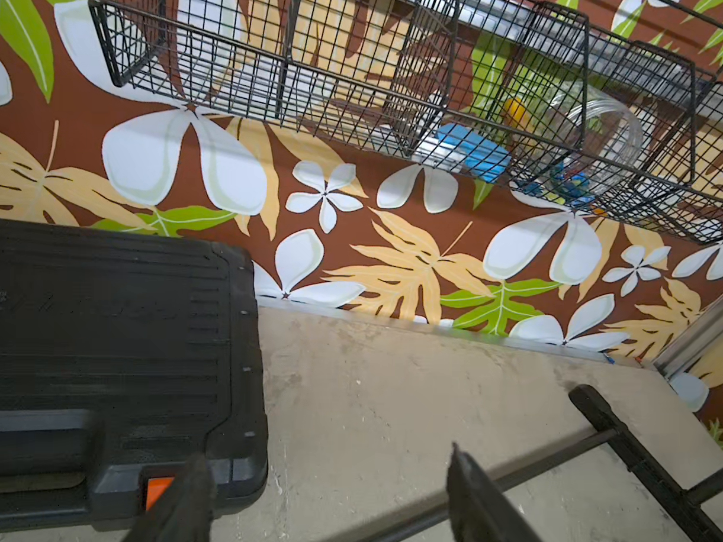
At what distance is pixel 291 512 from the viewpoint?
0.36 m

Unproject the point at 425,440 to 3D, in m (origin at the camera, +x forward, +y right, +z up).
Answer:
(0.471, 0.070, -0.180)

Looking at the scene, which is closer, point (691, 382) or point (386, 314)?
point (386, 314)

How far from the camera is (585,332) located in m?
0.73

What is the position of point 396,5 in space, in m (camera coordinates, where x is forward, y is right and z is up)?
(0.374, 0.032, 0.239)

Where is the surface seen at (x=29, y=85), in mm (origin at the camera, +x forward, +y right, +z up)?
(367, -333, 174)

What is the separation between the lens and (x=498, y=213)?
0.55m

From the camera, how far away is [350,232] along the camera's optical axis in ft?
1.74

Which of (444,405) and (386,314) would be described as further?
(386,314)

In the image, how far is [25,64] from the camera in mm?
355

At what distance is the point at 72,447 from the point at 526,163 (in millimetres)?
402

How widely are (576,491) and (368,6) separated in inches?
21.64

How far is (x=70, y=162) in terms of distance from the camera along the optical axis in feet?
1.37

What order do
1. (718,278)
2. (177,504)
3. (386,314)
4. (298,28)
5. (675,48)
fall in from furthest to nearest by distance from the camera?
(718,278) → (386,314) → (675,48) → (298,28) → (177,504)

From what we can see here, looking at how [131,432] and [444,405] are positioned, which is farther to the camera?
[444,405]

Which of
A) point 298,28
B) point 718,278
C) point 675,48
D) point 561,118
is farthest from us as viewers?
point 718,278

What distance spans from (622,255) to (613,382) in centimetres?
19.8

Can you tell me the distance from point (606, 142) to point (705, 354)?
1.968 feet

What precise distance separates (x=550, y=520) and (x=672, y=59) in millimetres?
444

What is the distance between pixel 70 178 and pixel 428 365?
49.4 centimetres

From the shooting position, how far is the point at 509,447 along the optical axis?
0.51 meters

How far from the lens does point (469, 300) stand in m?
0.64

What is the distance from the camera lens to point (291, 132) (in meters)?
0.44
